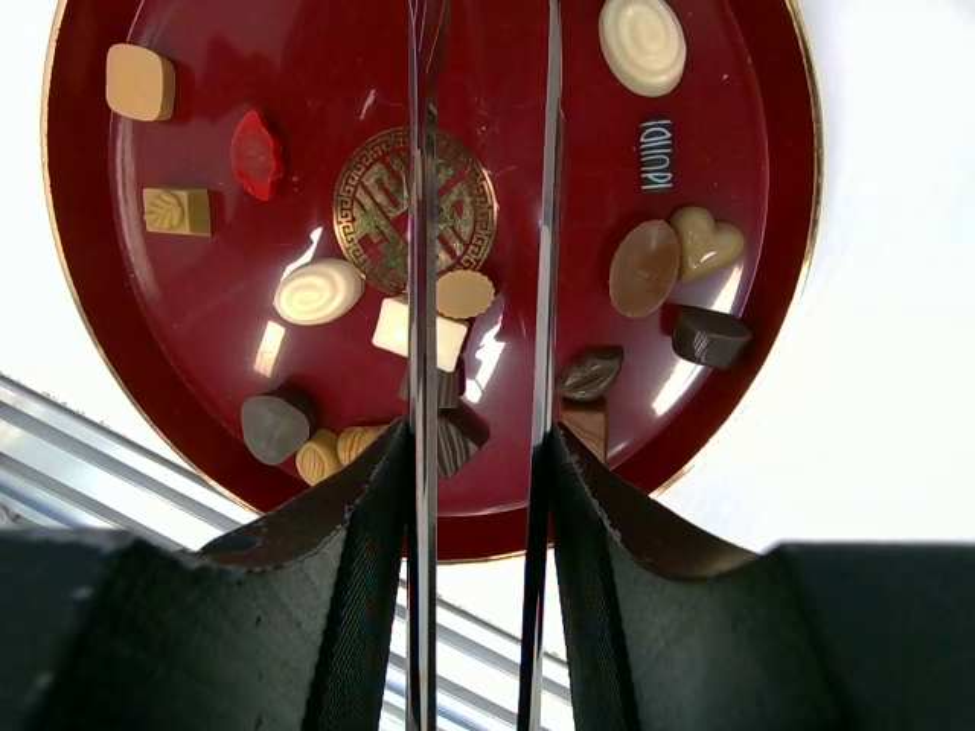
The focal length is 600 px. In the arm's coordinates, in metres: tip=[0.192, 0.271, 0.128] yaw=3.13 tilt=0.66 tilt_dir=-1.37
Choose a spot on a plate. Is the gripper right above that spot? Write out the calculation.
Plate: at (188, 328)
Where the gripper would land: (525, 349)
Gap right in the picture ≈ -0.158 m
Gap up in the picture ≈ 0.004 m
Picture right, in the arm's axes = (cos(yaw), sin(yaw)) = (cos(3.13), sin(3.13)) = (-1.000, 0.012)
Picture up, in the arm's axes = (-sin(yaw), cos(yaw)) = (-0.012, -1.000)
Move = gap right × picture right + gap up × picture up = -0.158 × (-1.000, 0.012) + 0.004 × (-0.012, -1.000) = (0.158, -0.006) m
Goal = tip + move = (0.192, 0.271) + (0.158, -0.006) = (0.350, 0.265) m
Distance to move = √(0.158² + (-0.006)²) = 0.158 m
Lined up (within 0.02 m)? 0.158 ≥ 0.02, so no
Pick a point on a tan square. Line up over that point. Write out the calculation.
Tan square: at (140, 76)
Where the gripper would land: (525, 349)
Gap right in the picture ≈ -0.155 m
Gap up in the picture ≈ 0.109 m
Picture right, in the arm's axes = (cos(yaw), sin(yaw)) = (cos(3.13), sin(3.13)) = (-1.000, 0.012)
Picture up, in the arm's axes = (-sin(yaw), cos(yaw)) = (-0.012, -1.000)
Move = gap right × picture right + gap up × picture up = -0.155 × (-1.000, 0.012) + 0.109 × (-0.012, -1.000) = (0.154, -0.111) m
Goal = tip + move = (0.192, 0.271) + (0.154, -0.111) = (0.346, 0.160) m
Distance to move = √(0.154² + (-0.111)²) = 0.190 m
Lined up before moving (within 0.02 m)? 0.190 ≥ 0.02, so no
